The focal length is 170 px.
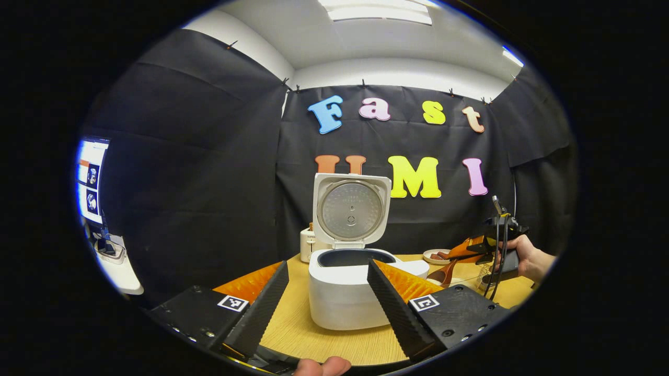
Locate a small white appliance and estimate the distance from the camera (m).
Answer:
(307,245), 0.647 m

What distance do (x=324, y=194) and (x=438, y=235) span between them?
32.57 inches

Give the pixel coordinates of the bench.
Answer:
[339,344]

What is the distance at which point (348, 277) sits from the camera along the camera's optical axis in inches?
8.68

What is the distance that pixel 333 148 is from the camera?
1.023 m

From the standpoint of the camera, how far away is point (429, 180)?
89.7 cm

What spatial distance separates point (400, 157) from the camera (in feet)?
3.088

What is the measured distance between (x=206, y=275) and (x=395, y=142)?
137.4 centimetres

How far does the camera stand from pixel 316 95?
1.083 metres

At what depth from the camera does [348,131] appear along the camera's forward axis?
1017mm

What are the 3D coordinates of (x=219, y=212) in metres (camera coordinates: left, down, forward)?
(0.554, 0.126, 0.673)

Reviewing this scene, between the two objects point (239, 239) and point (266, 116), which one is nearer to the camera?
point (239, 239)

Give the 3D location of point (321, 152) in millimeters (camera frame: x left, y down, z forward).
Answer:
(77, -269, 1031)

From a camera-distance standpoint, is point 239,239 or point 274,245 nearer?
point 239,239

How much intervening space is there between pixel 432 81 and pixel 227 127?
1856 millimetres

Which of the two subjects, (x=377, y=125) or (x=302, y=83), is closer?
(x=377, y=125)

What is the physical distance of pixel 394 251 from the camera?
872 mm

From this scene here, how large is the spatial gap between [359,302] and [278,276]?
6.45 inches

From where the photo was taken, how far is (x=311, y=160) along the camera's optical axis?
3.370 feet
